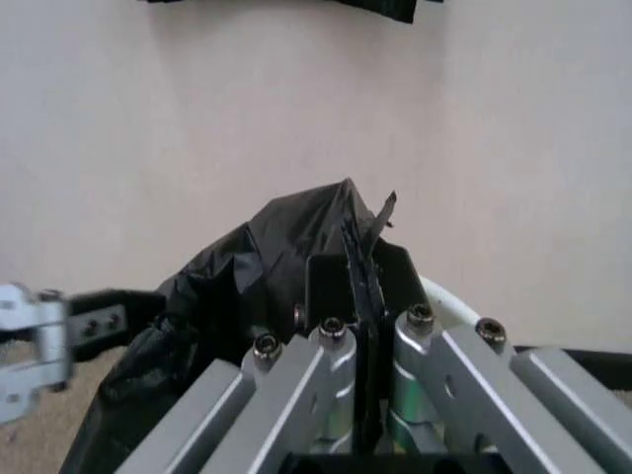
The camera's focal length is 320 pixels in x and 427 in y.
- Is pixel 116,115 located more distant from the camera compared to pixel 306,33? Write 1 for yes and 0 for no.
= 1
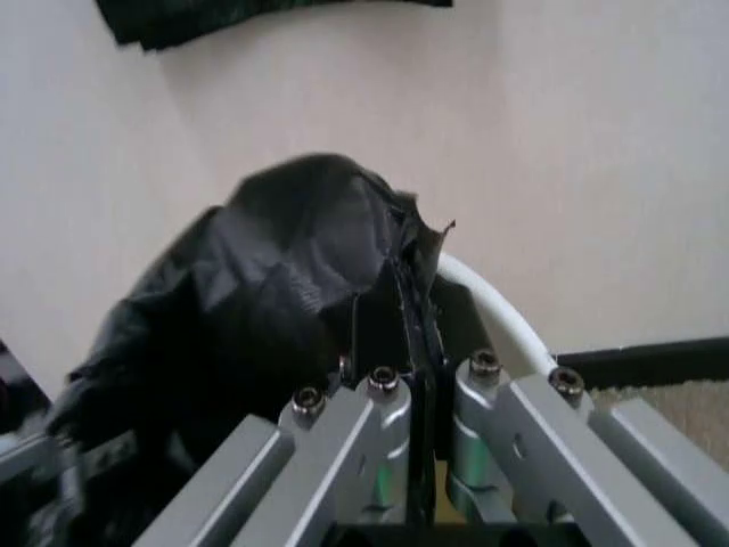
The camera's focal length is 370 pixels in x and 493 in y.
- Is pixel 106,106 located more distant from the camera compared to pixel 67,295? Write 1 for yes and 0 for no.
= 0
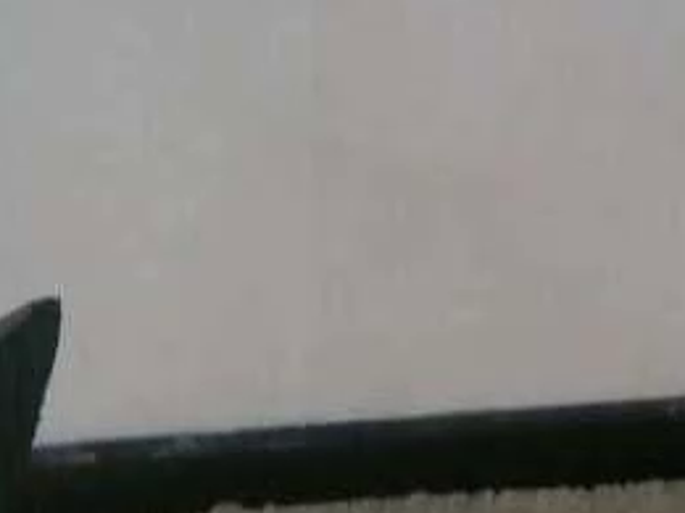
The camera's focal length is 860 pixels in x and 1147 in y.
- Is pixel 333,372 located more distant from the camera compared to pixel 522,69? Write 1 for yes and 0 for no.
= 1
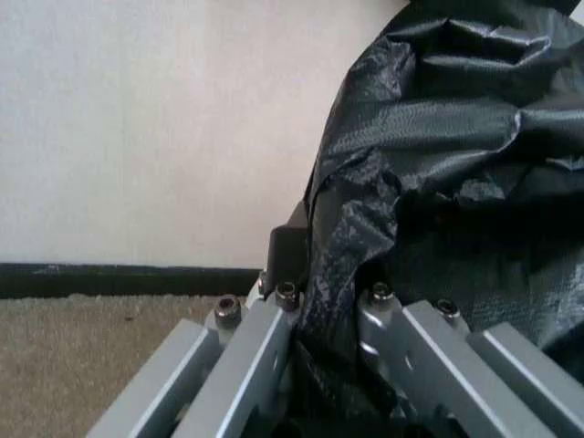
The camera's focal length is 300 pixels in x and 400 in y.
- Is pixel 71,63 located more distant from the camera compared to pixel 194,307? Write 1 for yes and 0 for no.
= 0
